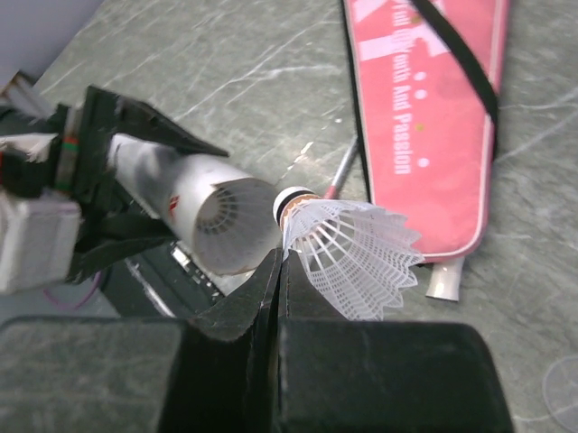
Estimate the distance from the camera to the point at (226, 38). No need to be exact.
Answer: 53 centimetres.
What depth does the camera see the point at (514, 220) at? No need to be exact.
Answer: Maybe 36 centimetres.
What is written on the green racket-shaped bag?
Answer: The bag is pink rather than green, and the words "And Passion" can be read in white on it.
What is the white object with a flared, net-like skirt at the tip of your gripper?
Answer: It is a shuttlecock.
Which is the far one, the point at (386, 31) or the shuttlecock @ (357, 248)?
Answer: That's the point at (386, 31).
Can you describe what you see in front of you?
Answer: A white shuttlecock is at the tip of my dark gripper, beside the open end of a white tube that is next to another black gripper on the left. A pink racket-shaped bag with a black strap and white lettering lies at the upper right. Everything is over a grey surface with pale marble-like veins.
